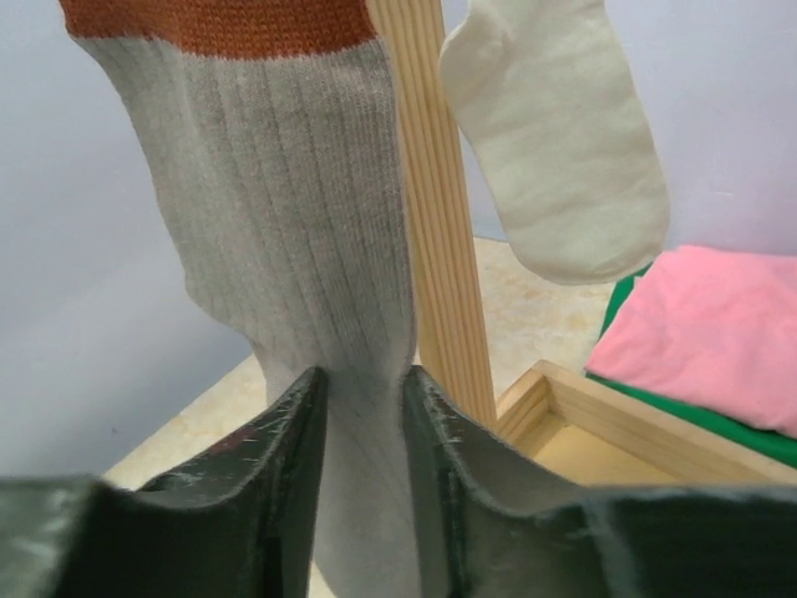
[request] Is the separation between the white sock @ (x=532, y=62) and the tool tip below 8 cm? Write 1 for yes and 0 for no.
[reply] 0
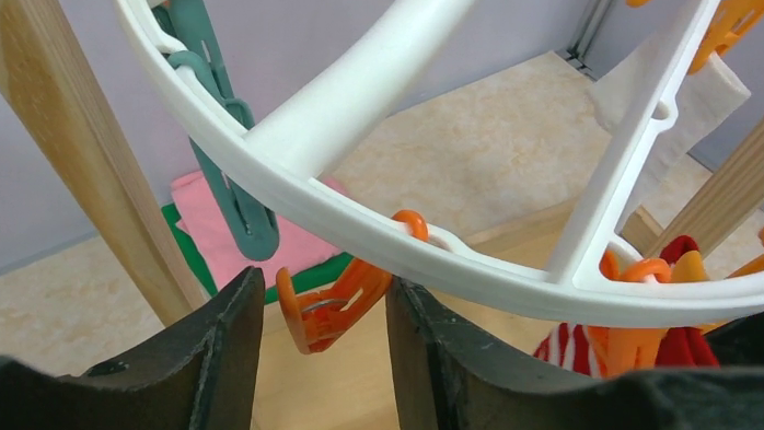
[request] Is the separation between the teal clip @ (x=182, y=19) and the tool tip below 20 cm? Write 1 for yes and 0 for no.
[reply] 1
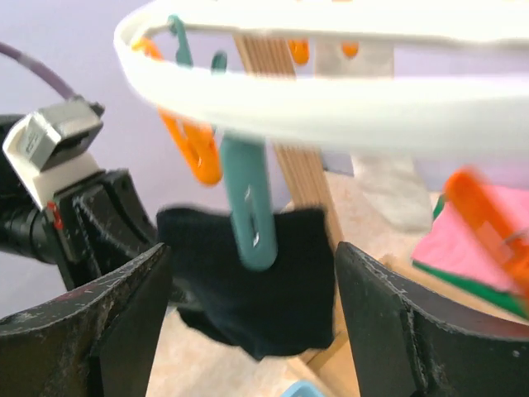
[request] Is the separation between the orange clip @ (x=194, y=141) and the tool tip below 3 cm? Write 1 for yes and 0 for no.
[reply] 0
